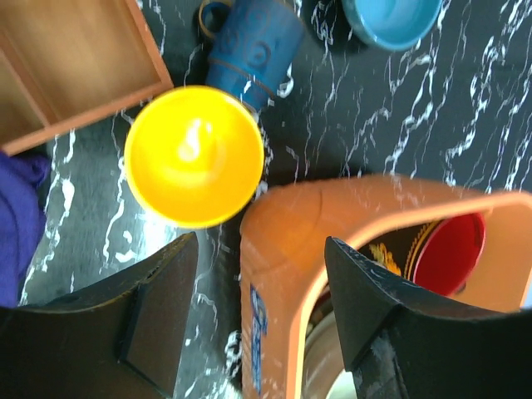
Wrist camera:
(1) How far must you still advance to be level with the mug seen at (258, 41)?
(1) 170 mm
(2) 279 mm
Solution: 1
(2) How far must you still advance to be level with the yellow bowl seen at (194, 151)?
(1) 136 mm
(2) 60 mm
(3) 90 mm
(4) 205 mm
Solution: 1
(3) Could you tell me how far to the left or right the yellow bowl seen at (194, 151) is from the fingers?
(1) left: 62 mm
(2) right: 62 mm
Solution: 1
